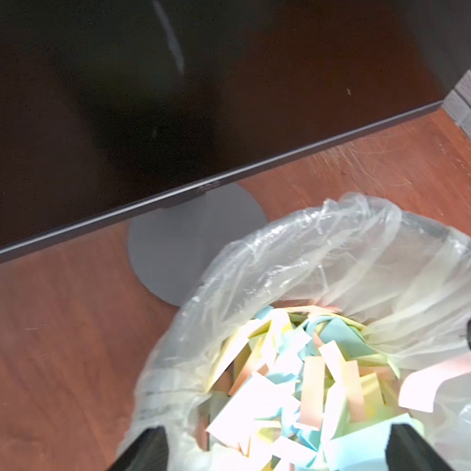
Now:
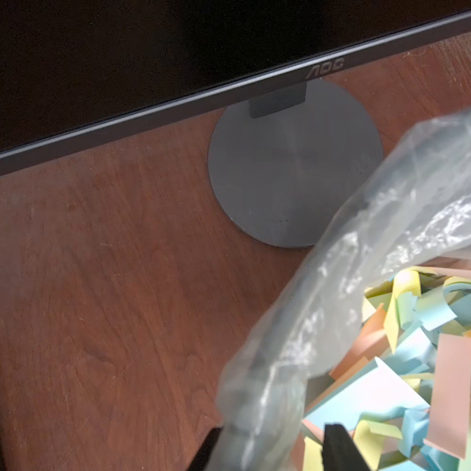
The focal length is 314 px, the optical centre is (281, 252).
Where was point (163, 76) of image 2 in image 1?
[97, 204]
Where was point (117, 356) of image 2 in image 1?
[45, 433]
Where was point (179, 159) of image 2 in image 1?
[101, 246]
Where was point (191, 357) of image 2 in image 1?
[120, 419]
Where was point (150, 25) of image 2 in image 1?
[89, 180]
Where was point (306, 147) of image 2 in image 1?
[210, 228]
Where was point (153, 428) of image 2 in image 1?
out of view
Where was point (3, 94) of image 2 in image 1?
out of view
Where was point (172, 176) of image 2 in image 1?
[94, 261]
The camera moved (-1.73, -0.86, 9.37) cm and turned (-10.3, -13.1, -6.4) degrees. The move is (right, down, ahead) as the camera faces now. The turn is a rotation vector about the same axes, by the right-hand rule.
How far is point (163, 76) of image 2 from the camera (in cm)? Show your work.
In image 1: (97, 204)
Lens distortion: small, but non-square pixels can throw off triangulation
Depth ~ 15.1 cm
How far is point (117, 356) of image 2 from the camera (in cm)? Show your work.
In image 1: (45, 433)
Lens distortion: small, but non-square pixels can throw off triangulation
Depth ~ 31.6 cm
